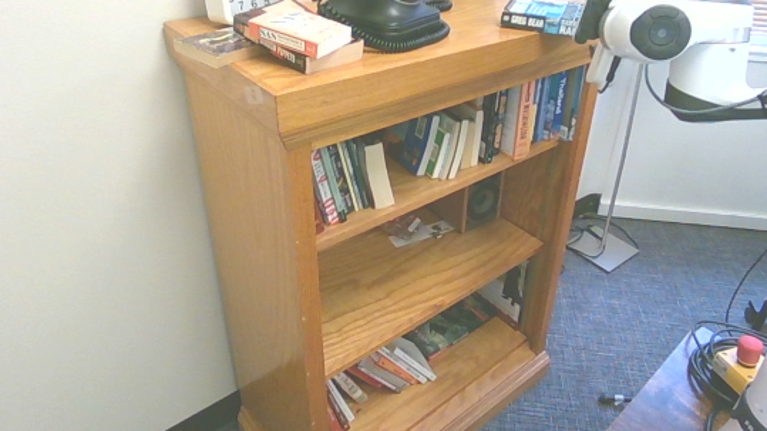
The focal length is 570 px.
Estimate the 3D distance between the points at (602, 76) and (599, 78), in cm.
0.6
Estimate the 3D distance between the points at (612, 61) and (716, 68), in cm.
16.4
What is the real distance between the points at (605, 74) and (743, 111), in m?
0.213
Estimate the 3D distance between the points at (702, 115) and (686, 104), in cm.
2.5
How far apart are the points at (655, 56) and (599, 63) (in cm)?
18.1
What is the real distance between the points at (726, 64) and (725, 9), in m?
0.070
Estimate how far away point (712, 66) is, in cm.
73.3
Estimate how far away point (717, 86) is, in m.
0.736
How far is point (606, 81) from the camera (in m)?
0.877
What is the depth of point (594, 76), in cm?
89.8
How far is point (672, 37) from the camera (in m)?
0.697
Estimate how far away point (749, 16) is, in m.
0.719
